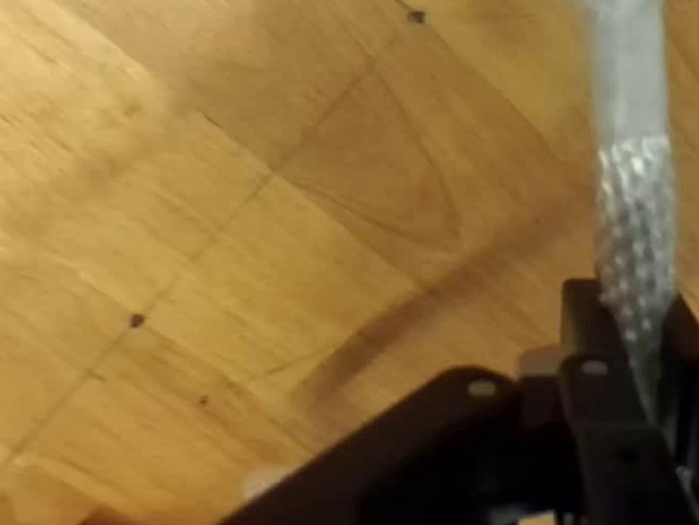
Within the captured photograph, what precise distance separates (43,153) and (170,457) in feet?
0.433

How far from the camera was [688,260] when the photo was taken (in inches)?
12.41

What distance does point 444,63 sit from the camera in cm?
28.2

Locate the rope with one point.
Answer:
(636, 211)

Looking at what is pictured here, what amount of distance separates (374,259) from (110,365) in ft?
0.357

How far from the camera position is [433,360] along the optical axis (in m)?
0.331

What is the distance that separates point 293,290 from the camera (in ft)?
1.039

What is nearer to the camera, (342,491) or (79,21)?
(342,491)

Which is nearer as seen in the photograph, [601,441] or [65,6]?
[601,441]

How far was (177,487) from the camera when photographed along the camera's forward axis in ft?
1.152

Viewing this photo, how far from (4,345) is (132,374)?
0.150 feet

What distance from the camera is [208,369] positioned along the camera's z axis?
12.97 inches

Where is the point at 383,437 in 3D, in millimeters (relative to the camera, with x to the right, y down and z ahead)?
(5, 24, 110)

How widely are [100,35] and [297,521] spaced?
0.735ft

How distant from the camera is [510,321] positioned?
32.4cm

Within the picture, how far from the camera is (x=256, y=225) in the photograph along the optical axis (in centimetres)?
30.6

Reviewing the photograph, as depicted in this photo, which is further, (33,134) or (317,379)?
(317,379)

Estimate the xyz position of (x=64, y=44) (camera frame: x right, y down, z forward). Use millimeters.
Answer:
(-92, -72, 280)
